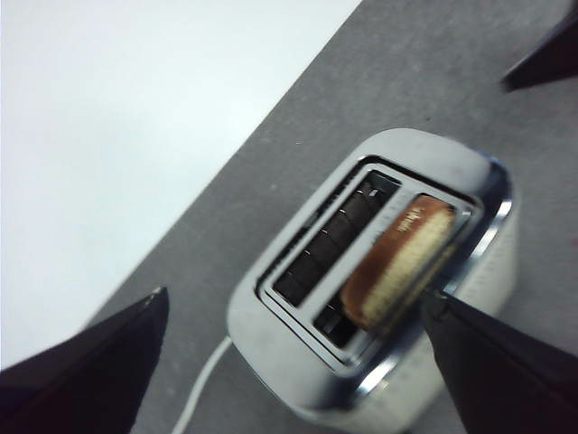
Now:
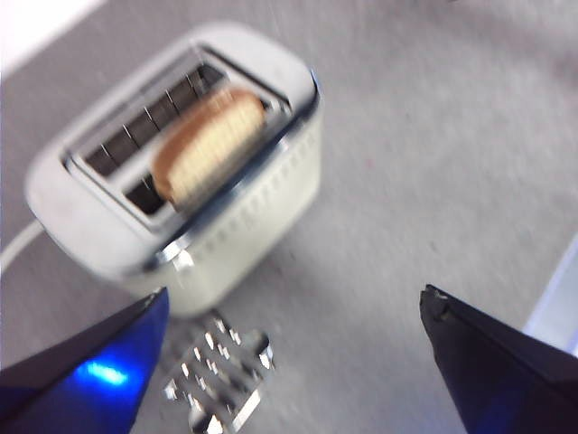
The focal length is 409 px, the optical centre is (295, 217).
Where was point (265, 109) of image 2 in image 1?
[452, 216]
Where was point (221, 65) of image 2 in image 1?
[393, 173]
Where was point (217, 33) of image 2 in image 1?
[383, 141]
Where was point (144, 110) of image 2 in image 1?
[323, 232]
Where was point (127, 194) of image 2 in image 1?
[316, 322]
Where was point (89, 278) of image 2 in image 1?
hidden
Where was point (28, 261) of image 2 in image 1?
[226, 370]
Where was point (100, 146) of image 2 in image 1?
[288, 273]
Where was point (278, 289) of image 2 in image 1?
hidden
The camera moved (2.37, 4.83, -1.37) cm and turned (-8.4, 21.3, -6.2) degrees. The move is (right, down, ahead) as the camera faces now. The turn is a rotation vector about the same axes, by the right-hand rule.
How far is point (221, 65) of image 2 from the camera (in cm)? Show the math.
In image 1: (393, 173)
Lens distortion: small
Without the rotation = (393, 173) rotated by (8.4, -21.3, 6.2) degrees = (247, 115)
Shift in y = 115 - 65 = 50 px
Pixels from centre = 115 - 217 = -102 px
Depth = (focal length · move down - pixels from centre · move ahead) / shift = (409 · 4.83 - (-102) · (-1.37)) / 50 = (1975.47 - 139.74) / 50 = 1835.73 / 50 = 36.7 cm
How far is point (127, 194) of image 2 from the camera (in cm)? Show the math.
In image 1: (316, 322)
Lens distortion: small
Without the rotation = (316, 322) rotated by (8.4, -21.3, 6.2) degrees = (152, 257)
Shift in y = 257 - 194 = 63 px
Pixels from centre = 257 - 217 = 40 px
Depth = (focal length · move down - pixels from centre · move ahead) / shift = (409 · 4.83 - 40 · (-1.37)) / 63 = (1975.47 - (-54.8)) / 63 = 2030.27 / 63 = 32.2 cm
